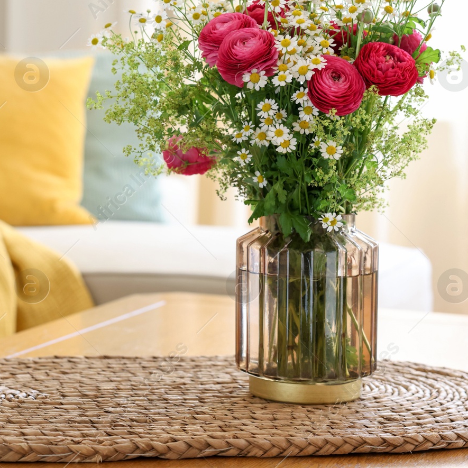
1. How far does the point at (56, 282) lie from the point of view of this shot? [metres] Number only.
2.30
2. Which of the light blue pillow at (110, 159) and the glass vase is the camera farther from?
light blue pillow
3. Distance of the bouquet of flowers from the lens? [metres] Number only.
1.41
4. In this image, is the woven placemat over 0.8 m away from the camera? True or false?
True
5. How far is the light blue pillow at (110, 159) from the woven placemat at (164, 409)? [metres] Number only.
1.39
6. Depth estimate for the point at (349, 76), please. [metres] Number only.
1.37
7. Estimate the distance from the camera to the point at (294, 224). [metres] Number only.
1.42
